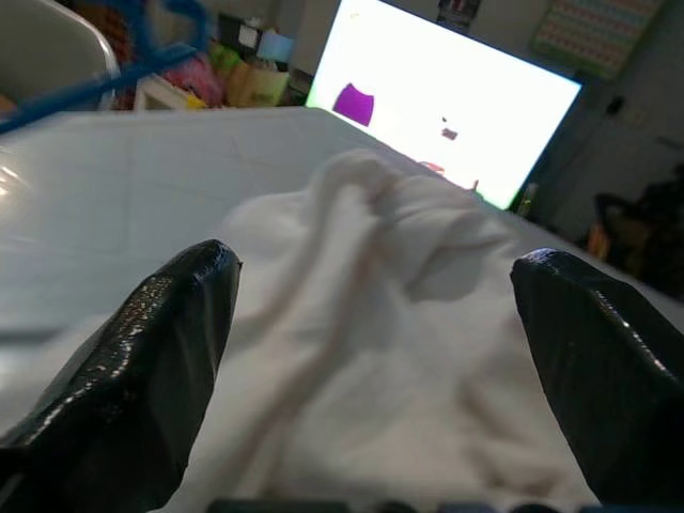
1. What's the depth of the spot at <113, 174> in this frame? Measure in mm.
about 352 mm
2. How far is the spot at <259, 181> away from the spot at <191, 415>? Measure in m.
about 0.371 m
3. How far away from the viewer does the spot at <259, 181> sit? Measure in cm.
about 43.0 cm
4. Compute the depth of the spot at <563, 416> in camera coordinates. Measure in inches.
about 3.2 in
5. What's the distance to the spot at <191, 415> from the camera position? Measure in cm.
about 7.6 cm
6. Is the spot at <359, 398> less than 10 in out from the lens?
yes
